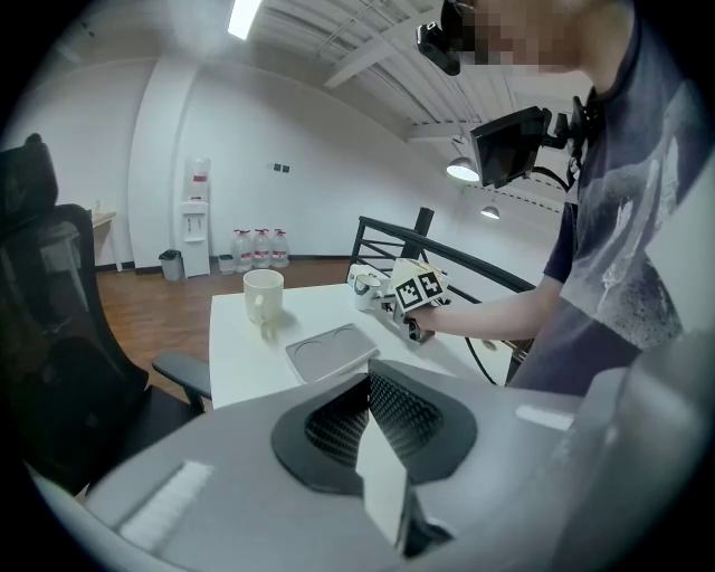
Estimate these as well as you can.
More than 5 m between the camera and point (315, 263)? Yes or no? No
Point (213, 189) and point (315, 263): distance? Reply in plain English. It's about 1.84 m.
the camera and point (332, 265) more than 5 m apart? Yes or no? No
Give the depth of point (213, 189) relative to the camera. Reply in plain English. I'd estimate 1.51 m.
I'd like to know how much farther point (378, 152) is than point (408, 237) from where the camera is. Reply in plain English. It's 1.32 m farther away.
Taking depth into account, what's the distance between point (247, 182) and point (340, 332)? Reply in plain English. It's about 2.40 m.
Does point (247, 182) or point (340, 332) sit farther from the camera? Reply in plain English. My answer is point (247, 182).
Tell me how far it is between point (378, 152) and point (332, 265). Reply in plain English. I'd say 2.19 m.
